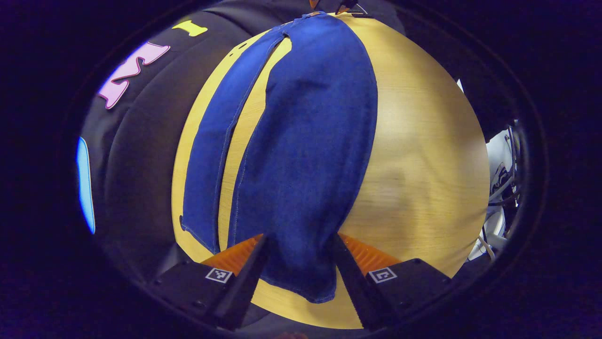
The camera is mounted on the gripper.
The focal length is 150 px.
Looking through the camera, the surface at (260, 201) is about 18 centimetres away.
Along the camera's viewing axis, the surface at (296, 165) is 16 centimetres out.
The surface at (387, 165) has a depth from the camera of 13 centimetres.
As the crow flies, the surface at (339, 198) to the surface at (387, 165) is 6 centimetres.
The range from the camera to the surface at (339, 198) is 14 centimetres.
